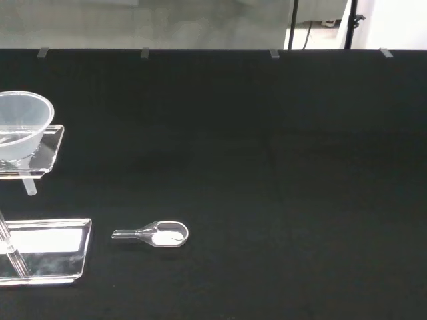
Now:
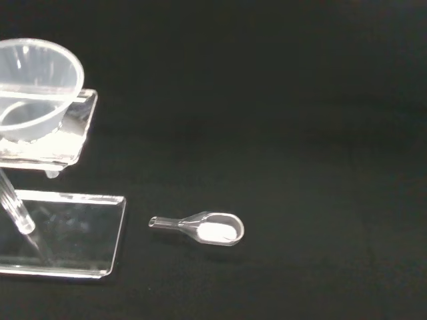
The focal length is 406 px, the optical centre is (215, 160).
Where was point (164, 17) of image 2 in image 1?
[120, 82]
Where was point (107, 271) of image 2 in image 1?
[78, 274]
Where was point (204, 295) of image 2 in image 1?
[159, 285]
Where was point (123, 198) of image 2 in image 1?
[89, 219]
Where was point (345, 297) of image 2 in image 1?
[271, 275]
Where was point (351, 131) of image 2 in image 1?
[274, 155]
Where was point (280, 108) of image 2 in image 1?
[217, 143]
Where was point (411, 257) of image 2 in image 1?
[322, 242]
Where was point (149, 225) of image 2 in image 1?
[112, 236]
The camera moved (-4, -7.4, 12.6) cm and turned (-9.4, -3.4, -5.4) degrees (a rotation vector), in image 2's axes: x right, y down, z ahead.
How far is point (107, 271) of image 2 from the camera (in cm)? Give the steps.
In image 1: (78, 274)
Lens distortion: small
Without the rotation = (78, 274) rotated by (9.4, 3.4, 5.4) degrees = (101, 192)
Shift in y = 192 - 271 = -79 px
Pixels from centre = 192 - 160 = 32 px
Depth = (focal length * move down - pixels from centre * move ahead) / shift = (406 * (-7.4) - 32 * 12.6) / (-79) = (-3004.4 - 403.2) / (-79) = -3407.6 / (-79) = 43.1 cm
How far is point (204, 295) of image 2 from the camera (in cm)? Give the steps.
In image 1: (159, 285)
Lens distortion: small
Without the rotation = (159, 285) rotated by (9.4, 3.4, 5.4) degrees = (177, 210)
Shift in y = 210 - 295 = -85 px
Pixels from centre = 210 - 160 = 50 px
Depth = (focal length * move down - pixels from centre * move ahead) / shift = (406 * (-7.4) - 50 * 12.6) / (-85) = (-3004.4 - 630) / (-85) = -3634.4 / (-85) = 42.8 cm
